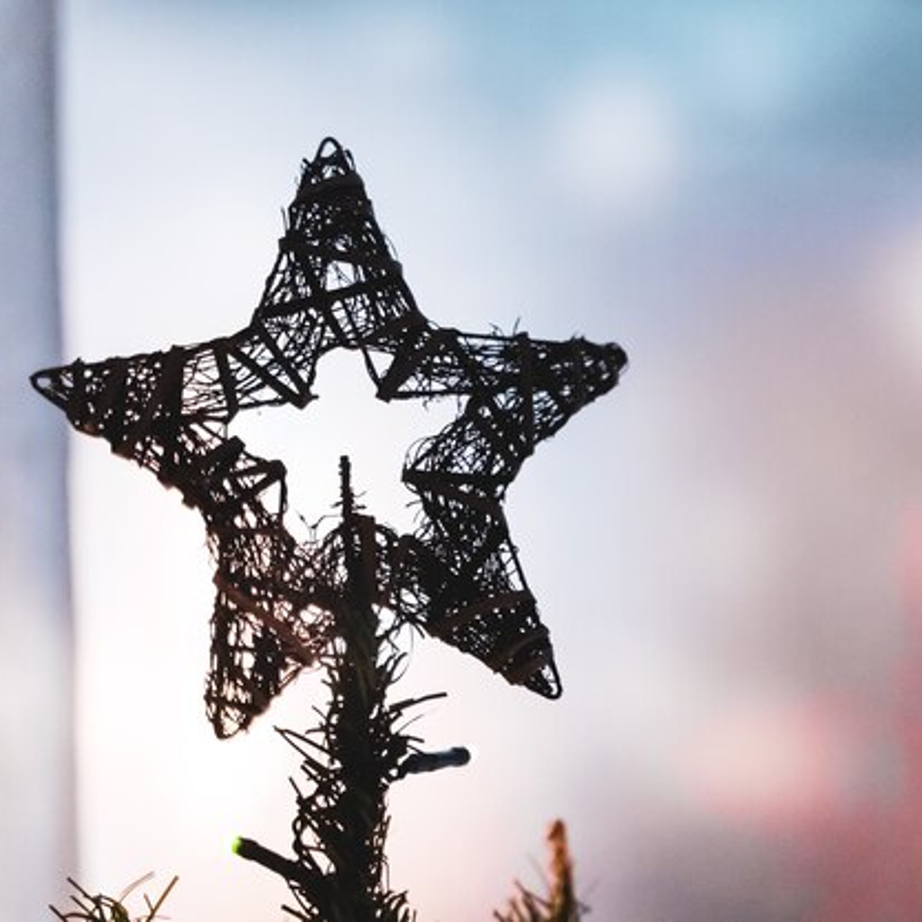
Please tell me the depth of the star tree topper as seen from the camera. ~661 mm
